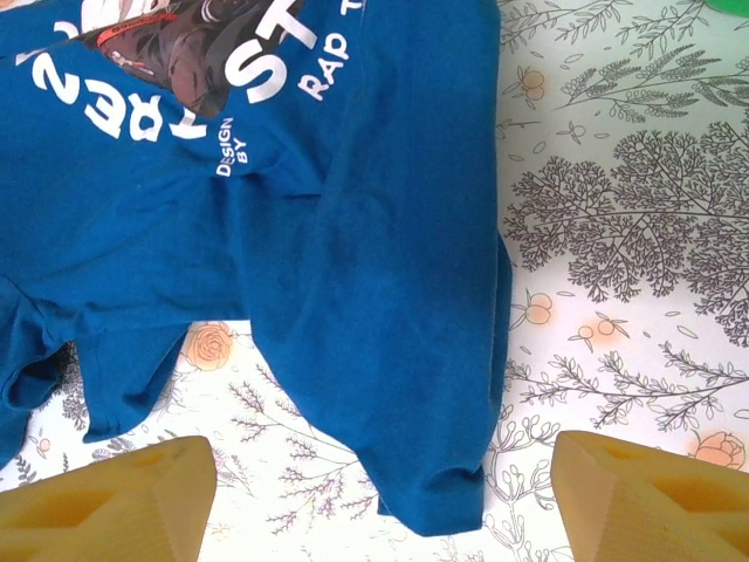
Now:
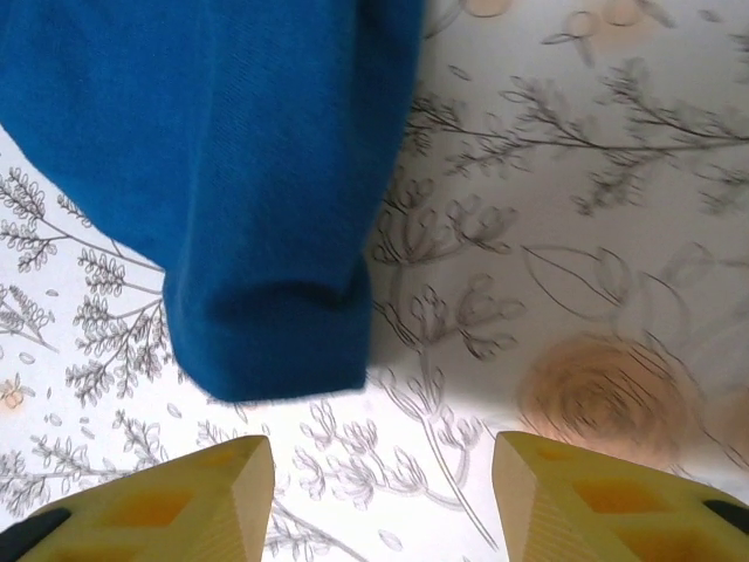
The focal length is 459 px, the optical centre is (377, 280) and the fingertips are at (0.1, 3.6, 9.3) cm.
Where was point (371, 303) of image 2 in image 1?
[484, 476]
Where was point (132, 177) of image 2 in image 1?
[341, 396]
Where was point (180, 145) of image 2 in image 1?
[373, 382]
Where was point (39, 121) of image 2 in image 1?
[294, 366]
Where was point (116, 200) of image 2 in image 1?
[329, 409]
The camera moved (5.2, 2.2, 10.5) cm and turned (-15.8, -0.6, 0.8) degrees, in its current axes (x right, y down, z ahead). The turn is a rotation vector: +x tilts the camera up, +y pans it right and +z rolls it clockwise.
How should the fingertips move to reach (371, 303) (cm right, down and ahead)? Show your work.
Same point in image 1: (484, 476)
Lens distortion: small
Without the rotation = (484, 476) rotated by (15.8, 0.6, -0.8) degrees = (483, 338)
Disparity in x = 483 - 371 = 112 px
Pixels from centre = 483 - 377 = 106 px
Depth = (focal length * move right - pixels from centre * move ahead) / disparity = (459 * 5.2 - 106 * 10.5) / 112 = (2386.8 - 1113) / 112 = 1273.8 / 112 = 11.4 cm
Right of the camera = (x - centre x) * depth / focal length = (371 - 377) * 11.4 / 459 = -0.1 cm
Down from the camera = (y - centre y) * depth / focal length = (303 - 280) * 11.4 / 459 = 0.6 cm
From the fingertips = (right, down, depth) - fingertips = (-0.1, 0.6, 11.4) - (0.1, 3.6, 9.3) = (-0.2, -3.0, 2.1) cm
If I closed now, would that point be between the fingertips? no
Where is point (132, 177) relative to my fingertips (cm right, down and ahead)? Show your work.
Same point in image 1: (341, 396)
Lens distortion: small
Without the rotation = (341, 396) rotated by (15.8, 0.6, -0.8) degrees = (348, 267)
Disparity in x = 348 - 132 = 216 px
Pixels from centre = 348 - 377 = -29 px
Depth = (focal length * move right - pixels from centre * move ahead) / disparity = (459 * 5.2 - (-29) * 10.5) / 216 = (2386.8 - (-304.5)) / 216 = 2691.3 / 216 = 12.5 cm
Right of the camera = (x - centre x) * depth / focal length = (132 - 377) * 12.5 / 459 = -6.7 cm
Down from the camera = (y - centre y) * depth / focal length = (177 - 280) * 12.5 / 459 = -2.8 cm
From the fingertips = (right, down, depth) - fingertips = (-6.7, -2.8, 12.5) - (0.1, 3.6, 9.3) = (-6.8, -6.4, 3.2) cm
If I closed now, would that point be between the fingertips? no
